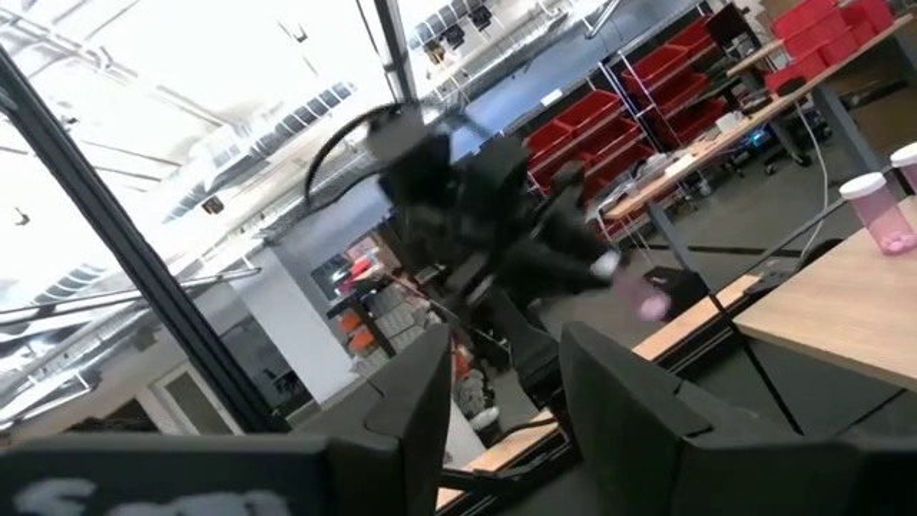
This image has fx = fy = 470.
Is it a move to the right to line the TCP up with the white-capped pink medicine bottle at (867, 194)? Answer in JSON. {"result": true}
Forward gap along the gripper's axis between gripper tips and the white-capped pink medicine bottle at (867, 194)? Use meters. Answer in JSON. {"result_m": 0.255}
